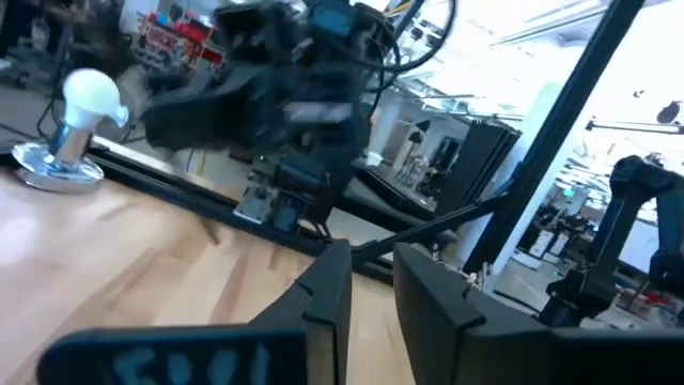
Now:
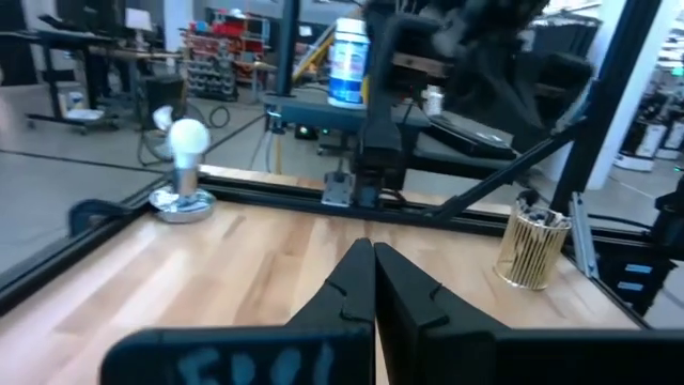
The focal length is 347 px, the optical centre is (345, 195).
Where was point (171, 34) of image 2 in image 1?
[127, 16]
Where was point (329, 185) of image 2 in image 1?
[247, 198]
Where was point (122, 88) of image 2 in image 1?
[46, 47]
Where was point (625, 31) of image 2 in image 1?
[551, 125]
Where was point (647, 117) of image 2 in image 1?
[541, 222]
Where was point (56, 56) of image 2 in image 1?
out of view
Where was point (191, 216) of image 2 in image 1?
[63, 185]
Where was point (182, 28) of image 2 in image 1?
[140, 13]
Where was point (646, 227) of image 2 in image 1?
[535, 311]
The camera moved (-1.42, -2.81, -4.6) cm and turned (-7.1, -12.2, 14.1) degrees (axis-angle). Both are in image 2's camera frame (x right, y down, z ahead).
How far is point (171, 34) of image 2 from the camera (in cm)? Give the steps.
In image 1: (127, 16)
Lens distortion: small
Corrected for the turn = (127, 16) rotated by (7.1, 12.2, -14.1) degrees = (171, 31)
Disparity in y = 31 − 34 = -3 px, too small to triangulate
Depth ≈ 440.9 cm
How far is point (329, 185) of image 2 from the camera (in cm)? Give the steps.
In image 1: (247, 198)
Lens distortion: small
Corrected for the turn = (247, 198) rotated by (7.1, 12.2, -14.1) degrees = (321, 170)
Disparity in y = 170 − 185 = -15 px
Pixels from centre = 170 − 195 = -25 px
Depth = (focal length × move down − pixels from centre × move ahead) ÷ disparity = (347 × (-2.81) − (-25) × (-4.6)) ÷ (-15) = (-975.07 − 115) ÷ (-15) = -1090.07 ÷ (-15) = 72.7 cm
